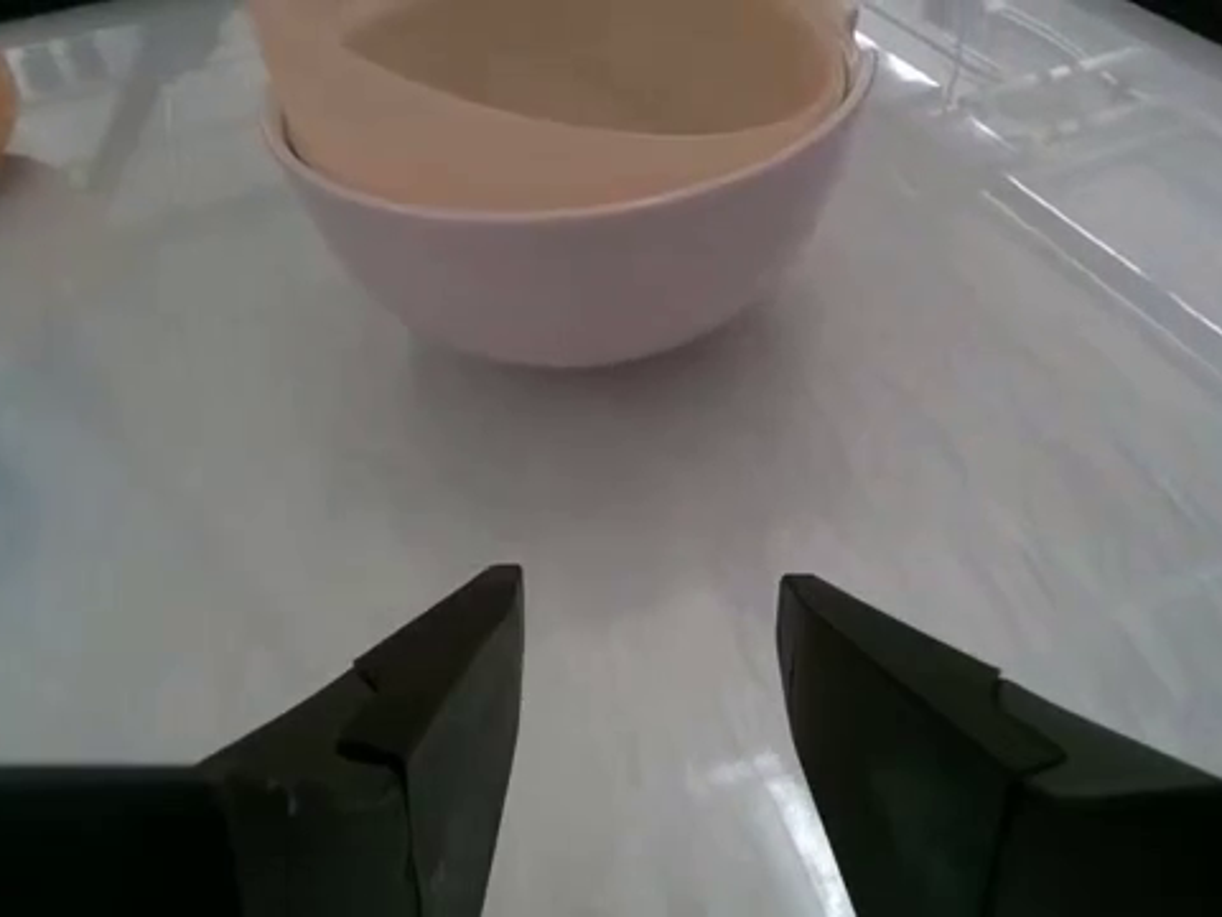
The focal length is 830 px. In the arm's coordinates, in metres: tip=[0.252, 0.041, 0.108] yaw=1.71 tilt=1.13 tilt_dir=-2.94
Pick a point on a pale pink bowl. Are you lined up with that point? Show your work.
Pale pink bowl: at (571, 255)
Spot straight below the gripper: (682, 854)
Gap right in the image: about -0.014 m
Gap up in the image: about 0.117 m
Image right, in the arm's axes = (cos(yaw), sin(yaw)) = (cos(1.71), sin(1.71)) = (-0.139, 0.990)
Image up, in the arm's axes = (-sin(yaw), cos(yaw)) = (-0.990, -0.139)
Move = gap right * image right + gap up * image up = -0.014 * (-0.139, 0.990) + 0.117 * (-0.990, -0.139) = (-0.114, -0.030) m
Target = tip + move = (0.252, 0.041) + (-0.114, -0.030) = (0.138, 0.011) m
Distance to move = sqrt((-0.114)^2 + (-0.030)^2) = 0.118 m
Lined up (within 0.02 m)? 0.118 >= 0.02, so no
